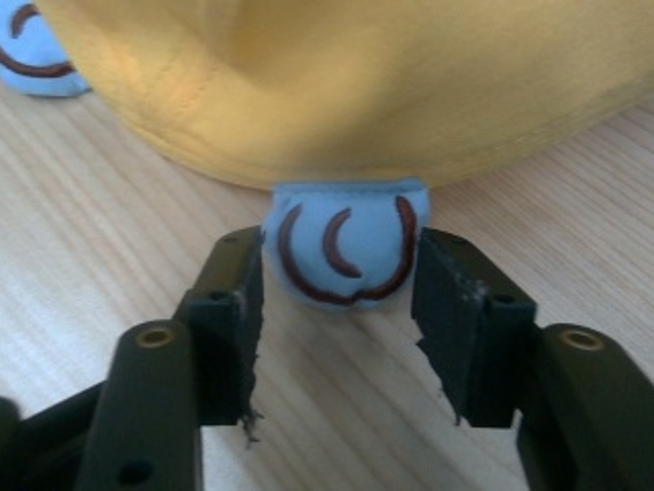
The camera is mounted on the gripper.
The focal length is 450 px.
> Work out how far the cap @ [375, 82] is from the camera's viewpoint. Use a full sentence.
From the look of it, the cap @ [375, 82] is 4.0 inches from the camera.
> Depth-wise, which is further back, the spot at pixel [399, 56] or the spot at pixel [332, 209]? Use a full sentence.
Of the spot at pixel [399, 56] and the spot at pixel [332, 209], the one with the larger depth is the spot at pixel [332, 209].
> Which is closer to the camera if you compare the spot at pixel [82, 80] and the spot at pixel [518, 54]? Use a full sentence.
When the spot at pixel [82, 80] and the spot at pixel [518, 54] are compared by distance to the camera, the closer is the spot at pixel [518, 54].
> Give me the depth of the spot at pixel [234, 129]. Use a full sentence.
The camera sees the spot at pixel [234, 129] at a depth of 4.7 inches.
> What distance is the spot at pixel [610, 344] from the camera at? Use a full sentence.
The camera depth at the spot at pixel [610, 344] is 2.7 inches.
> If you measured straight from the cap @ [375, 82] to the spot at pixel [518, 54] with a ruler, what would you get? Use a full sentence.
Between the cap @ [375, 82] and the spot at pixel [518, 54], the distance is 1.3 inches.
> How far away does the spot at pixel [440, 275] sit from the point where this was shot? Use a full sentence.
In this image, the depth of the spot at pixel [440, 275] is roughly 3.5 inches.
